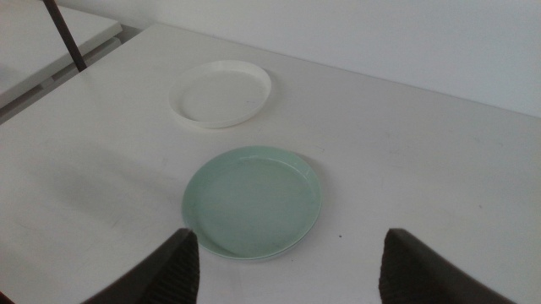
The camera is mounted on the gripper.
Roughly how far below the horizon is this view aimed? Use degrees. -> 45°
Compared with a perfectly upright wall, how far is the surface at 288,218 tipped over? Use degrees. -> 89°
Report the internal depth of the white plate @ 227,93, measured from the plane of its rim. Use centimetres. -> 1.3 cm
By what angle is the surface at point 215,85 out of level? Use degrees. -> 1°
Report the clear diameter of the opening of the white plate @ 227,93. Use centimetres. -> 16.9 cm
